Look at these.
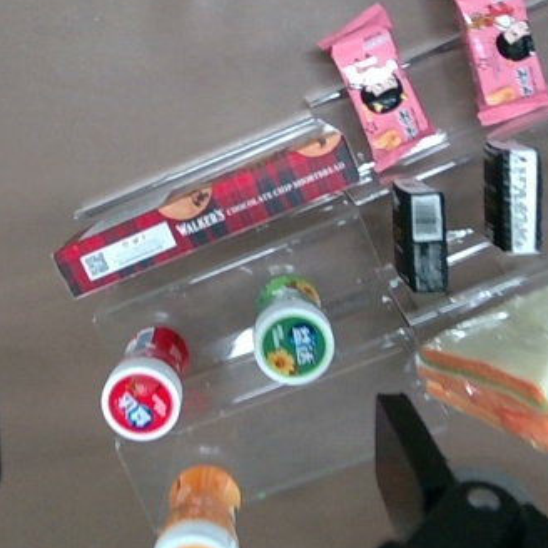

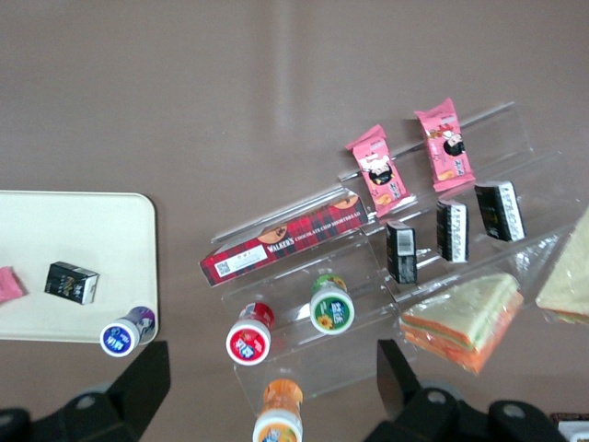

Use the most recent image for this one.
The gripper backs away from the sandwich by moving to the left.
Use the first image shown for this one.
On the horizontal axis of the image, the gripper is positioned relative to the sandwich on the left.
